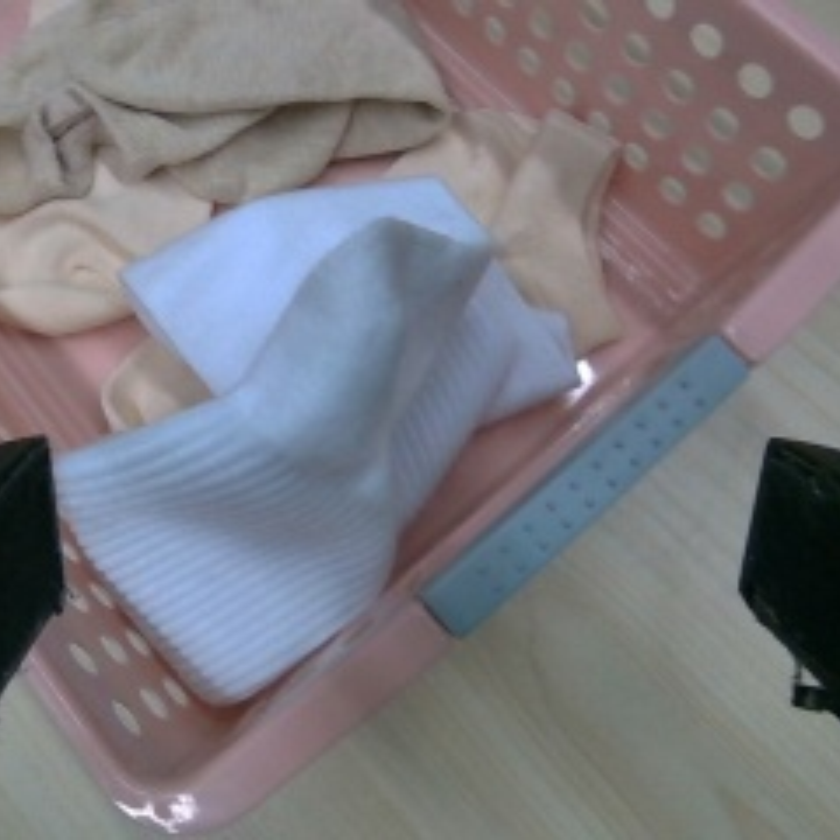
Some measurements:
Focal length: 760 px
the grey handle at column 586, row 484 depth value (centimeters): 14.3
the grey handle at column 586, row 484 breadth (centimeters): 1.2
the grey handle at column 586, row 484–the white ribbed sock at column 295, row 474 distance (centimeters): 5.5
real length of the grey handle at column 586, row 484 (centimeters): 7.7
